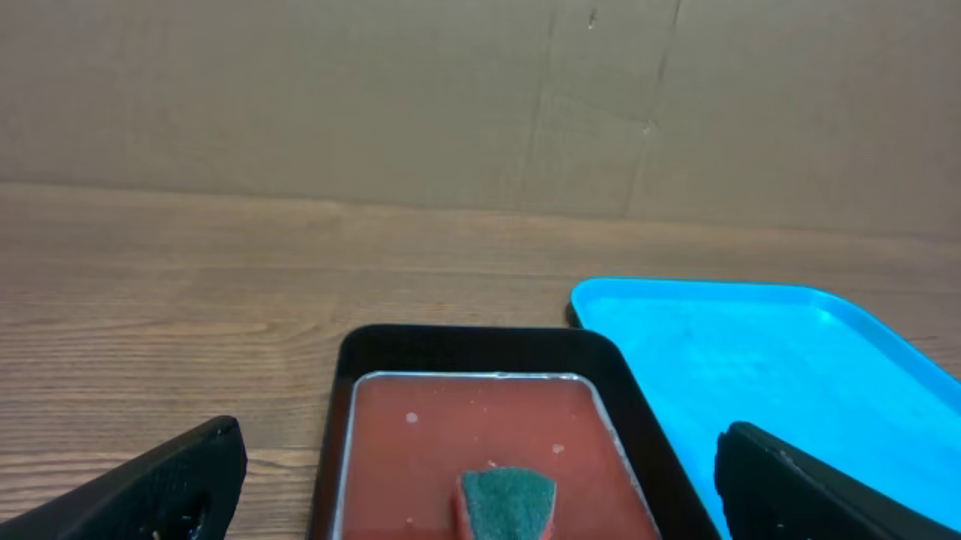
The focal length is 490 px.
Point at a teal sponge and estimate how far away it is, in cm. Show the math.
Position in the image: (505, 495)
Edges: (455, 504), (554, 504)
Apparent size = 554 - 455 = 99 px
Real size: about 5.0 cm
Distance = focal length * real size / apparent size = 490 * 5.0 / 99 = 24.7 cm
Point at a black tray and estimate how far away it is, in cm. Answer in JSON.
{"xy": [385, 347], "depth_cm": 33.4}
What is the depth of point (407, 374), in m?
0.343
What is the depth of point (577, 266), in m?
0.522
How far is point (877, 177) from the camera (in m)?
0.684
